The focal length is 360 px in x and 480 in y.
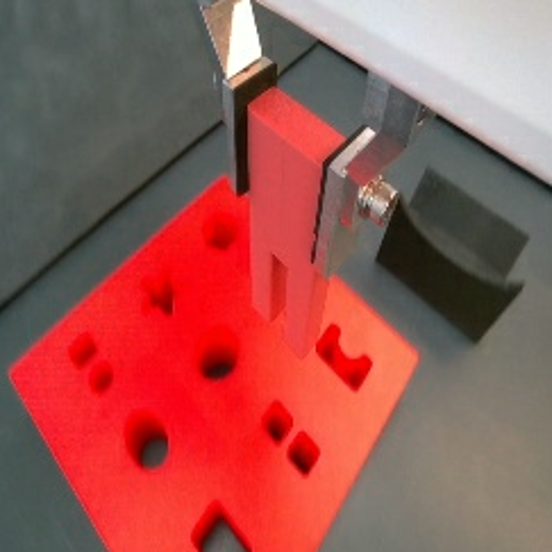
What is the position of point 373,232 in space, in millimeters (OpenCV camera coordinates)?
(112, -37, 413)

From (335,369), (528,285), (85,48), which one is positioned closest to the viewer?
(335,369)

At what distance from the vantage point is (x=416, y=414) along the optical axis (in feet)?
1.05

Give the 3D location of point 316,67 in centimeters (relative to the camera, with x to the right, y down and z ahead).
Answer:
(6.3, -24.4, 55.7)

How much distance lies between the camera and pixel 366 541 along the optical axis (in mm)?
271

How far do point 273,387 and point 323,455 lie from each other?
0.05 m

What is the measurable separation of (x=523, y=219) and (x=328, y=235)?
427 millimetres

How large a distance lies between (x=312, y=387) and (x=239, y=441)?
2.47 inches

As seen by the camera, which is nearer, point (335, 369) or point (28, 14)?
point (335, 369)

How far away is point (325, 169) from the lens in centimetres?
11.3

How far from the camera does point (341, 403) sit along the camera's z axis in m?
0.27

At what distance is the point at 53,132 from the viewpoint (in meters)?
0.35

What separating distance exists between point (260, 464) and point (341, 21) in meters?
0.22

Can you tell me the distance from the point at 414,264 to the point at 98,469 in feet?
1.01

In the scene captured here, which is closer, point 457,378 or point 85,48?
point 457,378

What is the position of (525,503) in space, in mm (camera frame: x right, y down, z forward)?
(204, 140, 292)

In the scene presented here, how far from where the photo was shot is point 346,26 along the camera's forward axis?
0.254ft

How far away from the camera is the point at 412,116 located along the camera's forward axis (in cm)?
9.5

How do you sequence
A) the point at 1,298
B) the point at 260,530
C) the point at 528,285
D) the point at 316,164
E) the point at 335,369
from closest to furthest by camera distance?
the point at 316,164 < the point at 260,530 < the point at 335,369 < the point at 1,298 < the point at 528,285

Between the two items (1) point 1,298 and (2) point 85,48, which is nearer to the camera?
(1) point 1,298

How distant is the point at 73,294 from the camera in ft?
1.14

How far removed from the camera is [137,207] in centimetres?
40.3

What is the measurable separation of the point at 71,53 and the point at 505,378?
0.50m
